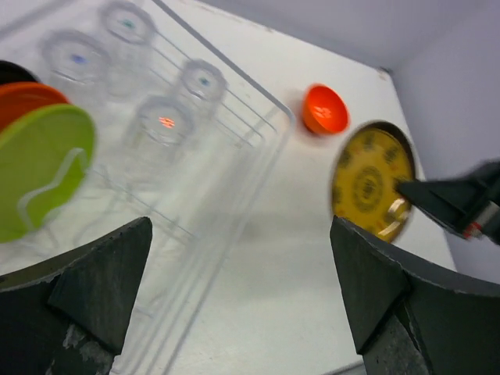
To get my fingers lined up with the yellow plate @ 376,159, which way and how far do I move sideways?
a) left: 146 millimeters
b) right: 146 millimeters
b)
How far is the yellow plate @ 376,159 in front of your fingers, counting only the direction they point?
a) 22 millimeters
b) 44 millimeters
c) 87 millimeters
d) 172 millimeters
d)
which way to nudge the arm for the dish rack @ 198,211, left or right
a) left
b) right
a)
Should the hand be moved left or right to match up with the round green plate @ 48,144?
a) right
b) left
b)
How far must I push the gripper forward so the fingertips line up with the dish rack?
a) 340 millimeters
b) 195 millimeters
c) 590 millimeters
b)
